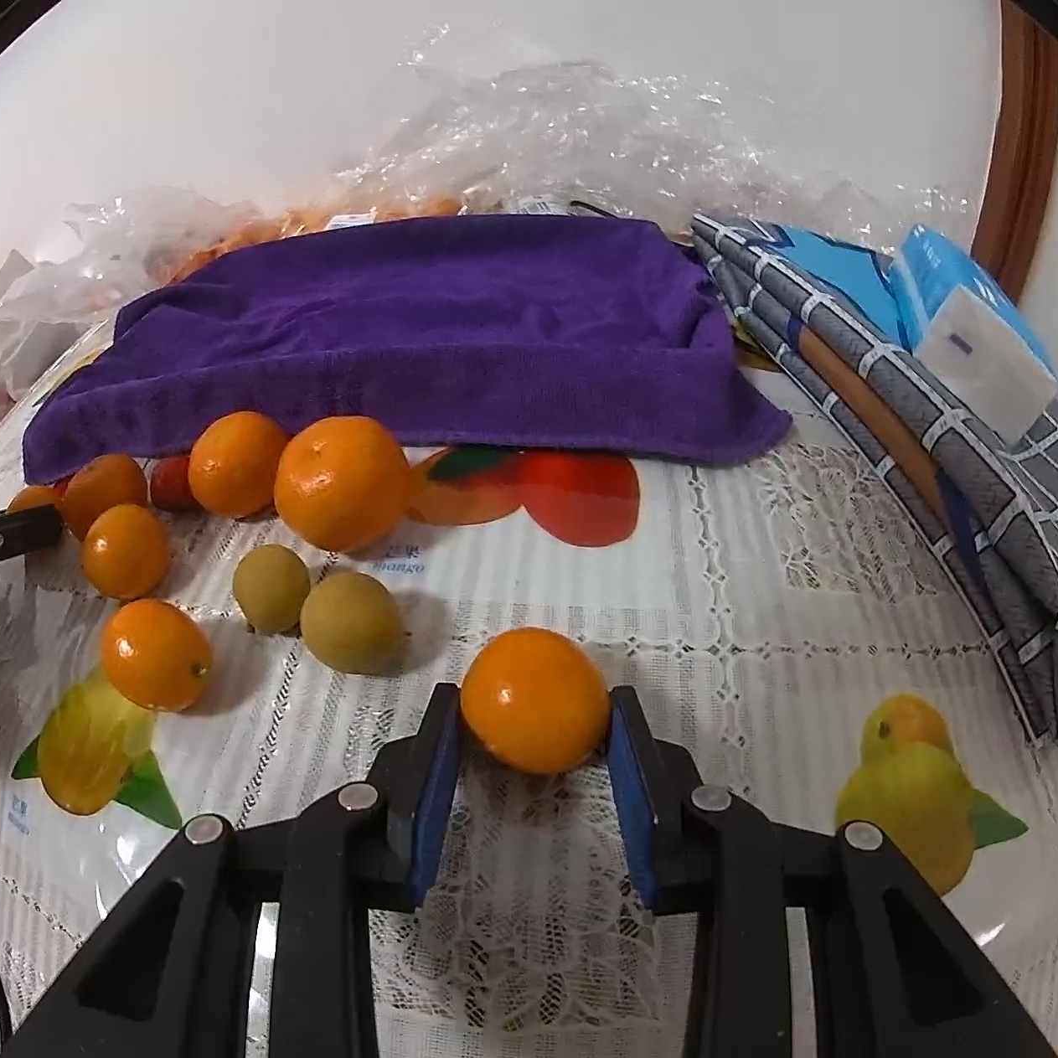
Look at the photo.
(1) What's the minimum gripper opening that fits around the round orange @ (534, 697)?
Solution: About 3.3cm.
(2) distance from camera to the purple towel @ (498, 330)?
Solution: About 24.2cm.
